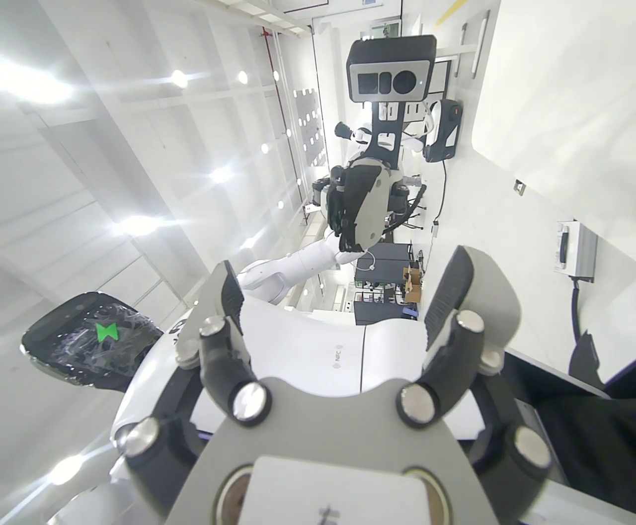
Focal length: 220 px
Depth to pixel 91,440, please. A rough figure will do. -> Roughly 3.0 m
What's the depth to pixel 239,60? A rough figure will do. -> Roughly 5.5 m
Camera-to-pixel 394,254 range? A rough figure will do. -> Roughly 5.1 m
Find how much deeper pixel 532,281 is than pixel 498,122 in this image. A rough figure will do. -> Roughly 0.9 m
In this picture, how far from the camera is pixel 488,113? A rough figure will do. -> Roughly 0.5 m
